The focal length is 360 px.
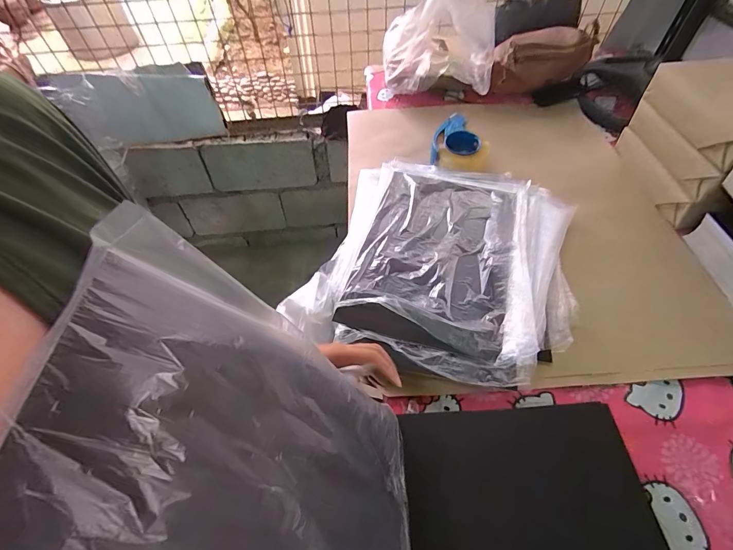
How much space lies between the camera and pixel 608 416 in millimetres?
457

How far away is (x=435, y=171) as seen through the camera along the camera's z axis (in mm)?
776

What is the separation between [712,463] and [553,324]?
23.9cm

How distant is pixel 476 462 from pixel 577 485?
0.129 metres

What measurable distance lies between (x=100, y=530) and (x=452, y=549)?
496 mm

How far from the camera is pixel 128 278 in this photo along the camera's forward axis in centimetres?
19.7

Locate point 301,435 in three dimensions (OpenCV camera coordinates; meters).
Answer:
(-0.047, 0.117, 0.263)

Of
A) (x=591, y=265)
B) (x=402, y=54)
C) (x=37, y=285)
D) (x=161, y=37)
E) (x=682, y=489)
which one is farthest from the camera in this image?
(x=161, y=37)

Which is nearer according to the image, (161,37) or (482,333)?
(482,333)

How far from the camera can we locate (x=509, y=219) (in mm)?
655

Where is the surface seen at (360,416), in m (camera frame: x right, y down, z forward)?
(-0.006, 0.134, 0.342)

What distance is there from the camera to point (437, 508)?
0.520 m

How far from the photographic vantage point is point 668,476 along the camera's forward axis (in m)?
0.447

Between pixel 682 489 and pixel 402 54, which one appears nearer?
pixel 682 489

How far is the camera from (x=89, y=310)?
0.578 feet

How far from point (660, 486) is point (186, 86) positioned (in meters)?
1.420

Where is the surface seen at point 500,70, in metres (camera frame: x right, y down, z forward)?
(0.343, -0.525, 0.926)

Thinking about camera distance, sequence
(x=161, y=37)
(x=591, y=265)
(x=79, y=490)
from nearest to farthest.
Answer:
(x=79, y=490), (x=591, y=265), (x=161, y=37)

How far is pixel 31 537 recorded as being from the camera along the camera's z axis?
125mm

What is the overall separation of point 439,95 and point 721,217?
0.718 m

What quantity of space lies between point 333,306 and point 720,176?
67.6cm

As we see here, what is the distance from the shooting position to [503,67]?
918 millimetres

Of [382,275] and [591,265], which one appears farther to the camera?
[591,265]
